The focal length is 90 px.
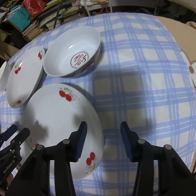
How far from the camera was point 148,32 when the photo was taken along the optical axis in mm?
161

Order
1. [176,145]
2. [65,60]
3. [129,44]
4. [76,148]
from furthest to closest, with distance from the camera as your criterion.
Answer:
[65,60] → [129,44] → [176,145] → [76,148]

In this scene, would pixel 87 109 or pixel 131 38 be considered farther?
pixel 131 38

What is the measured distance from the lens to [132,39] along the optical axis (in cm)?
16.3

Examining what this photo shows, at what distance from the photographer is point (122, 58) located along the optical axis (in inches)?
6.27

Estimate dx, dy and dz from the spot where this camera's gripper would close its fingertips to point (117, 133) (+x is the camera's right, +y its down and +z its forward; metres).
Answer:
(0.023, 0.018, 0.013)

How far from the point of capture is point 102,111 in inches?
6.03

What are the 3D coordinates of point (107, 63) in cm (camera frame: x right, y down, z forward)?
(1.6, -6.4, 16.6)

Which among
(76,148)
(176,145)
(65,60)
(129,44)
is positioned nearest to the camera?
(76,148)

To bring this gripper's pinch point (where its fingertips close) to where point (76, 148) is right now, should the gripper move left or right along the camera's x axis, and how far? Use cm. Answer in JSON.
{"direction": "left", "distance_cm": 2.8}

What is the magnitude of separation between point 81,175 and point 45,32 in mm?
1144

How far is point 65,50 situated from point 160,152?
0.23 m

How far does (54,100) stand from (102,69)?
11.5 cm

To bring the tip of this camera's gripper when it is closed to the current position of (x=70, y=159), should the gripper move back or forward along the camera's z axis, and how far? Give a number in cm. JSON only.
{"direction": "back", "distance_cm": 6.5}

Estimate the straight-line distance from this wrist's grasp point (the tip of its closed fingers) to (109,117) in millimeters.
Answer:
24

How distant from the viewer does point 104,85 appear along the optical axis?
6.30 inches

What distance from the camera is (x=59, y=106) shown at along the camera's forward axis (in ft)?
0.58

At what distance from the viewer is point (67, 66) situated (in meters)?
0.18

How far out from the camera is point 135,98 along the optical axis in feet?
0.47

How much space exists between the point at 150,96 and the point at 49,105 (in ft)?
0.65

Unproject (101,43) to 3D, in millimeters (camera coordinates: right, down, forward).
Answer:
(5, -120, 179)

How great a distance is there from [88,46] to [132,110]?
0.494 ft

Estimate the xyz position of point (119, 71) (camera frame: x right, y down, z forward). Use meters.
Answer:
(0.039, -0.047, 0.157)

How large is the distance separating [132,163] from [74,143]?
0.12 metres

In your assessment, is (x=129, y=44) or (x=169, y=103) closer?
(x=169, y=103)

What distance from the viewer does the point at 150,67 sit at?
14.3cm

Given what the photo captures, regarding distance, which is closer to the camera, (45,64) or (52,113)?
(45,64)
